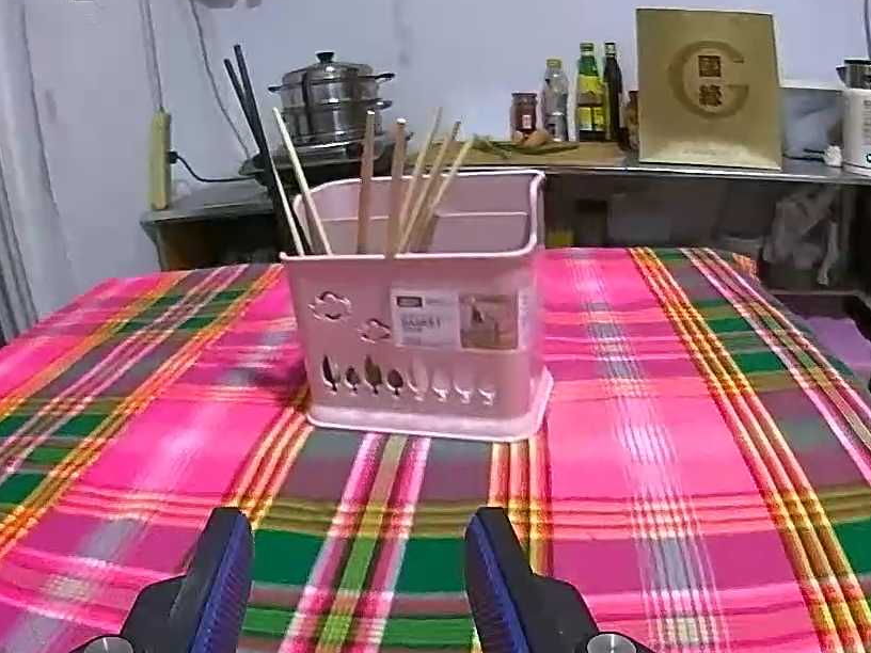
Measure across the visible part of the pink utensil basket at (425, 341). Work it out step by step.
Actual size ≈ 14.1 cm
Edge pixels: (295, 314), (538, 304)
Size in pixels = sqrt((538 - 295)^2 + (314 - 304)^2) = 243 px
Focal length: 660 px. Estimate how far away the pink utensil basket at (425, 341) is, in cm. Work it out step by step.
Distance from the camera = focal length * actual size / size in pixels = 660 * 14.1 / 243 = 38.3 cm
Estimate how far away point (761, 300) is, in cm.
50.2
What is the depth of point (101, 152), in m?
1.333
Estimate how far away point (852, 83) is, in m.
0.940
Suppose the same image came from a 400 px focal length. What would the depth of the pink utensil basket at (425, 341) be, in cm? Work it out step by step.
Distance from the camera = focal length * actual size / size in pixels = 400 * 14.1 / 243 = 23.2 cm
